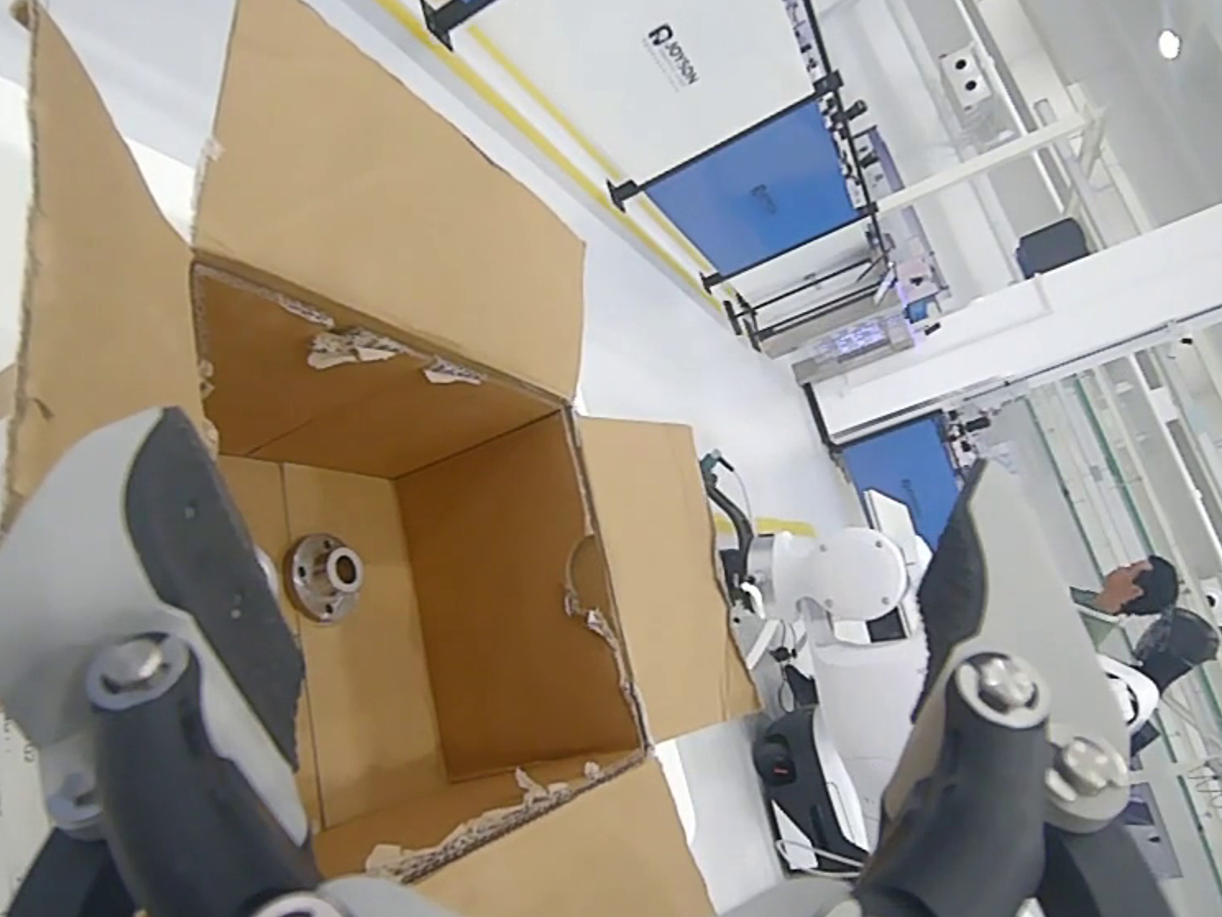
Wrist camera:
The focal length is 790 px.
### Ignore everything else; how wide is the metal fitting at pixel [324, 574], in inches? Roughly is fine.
about 2 inches

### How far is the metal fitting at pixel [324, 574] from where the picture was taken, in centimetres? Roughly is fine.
about 50 centimetres

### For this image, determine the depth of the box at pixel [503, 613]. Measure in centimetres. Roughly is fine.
about 55 centimetres

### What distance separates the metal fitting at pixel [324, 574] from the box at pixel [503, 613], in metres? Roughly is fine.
about 0.12 metres

